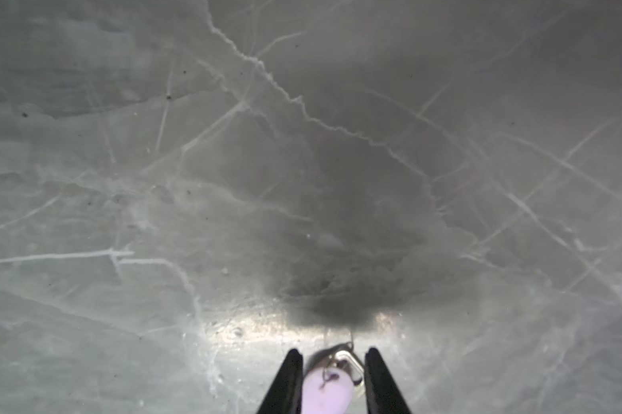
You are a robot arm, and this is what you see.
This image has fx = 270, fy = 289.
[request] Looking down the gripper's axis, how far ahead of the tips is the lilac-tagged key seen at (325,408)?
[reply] 0.6cm
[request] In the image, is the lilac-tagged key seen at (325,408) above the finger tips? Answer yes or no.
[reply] No
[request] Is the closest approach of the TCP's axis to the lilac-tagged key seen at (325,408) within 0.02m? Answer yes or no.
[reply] No
